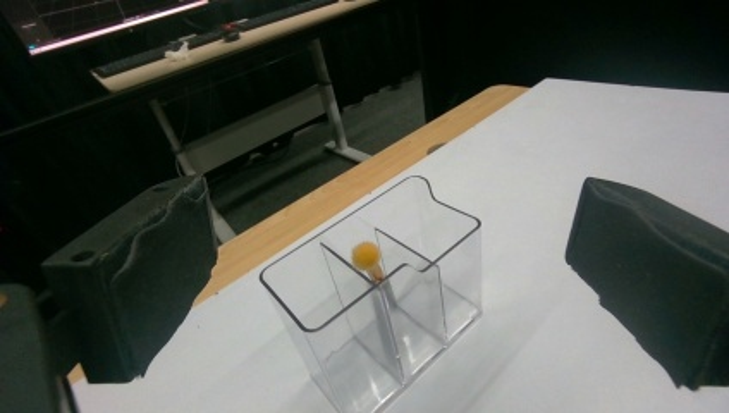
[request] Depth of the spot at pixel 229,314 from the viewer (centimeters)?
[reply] I'd estimate 33.4 cm.
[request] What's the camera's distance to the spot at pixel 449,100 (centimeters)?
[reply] Its depth is about 153.6 cm.
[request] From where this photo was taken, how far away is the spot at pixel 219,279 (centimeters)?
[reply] I'd estimate 40.1 cm.
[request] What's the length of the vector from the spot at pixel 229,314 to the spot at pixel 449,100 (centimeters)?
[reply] Best guess: 139.7 cm.
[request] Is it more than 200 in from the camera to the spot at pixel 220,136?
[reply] No.
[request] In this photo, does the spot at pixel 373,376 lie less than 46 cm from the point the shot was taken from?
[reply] Yes.
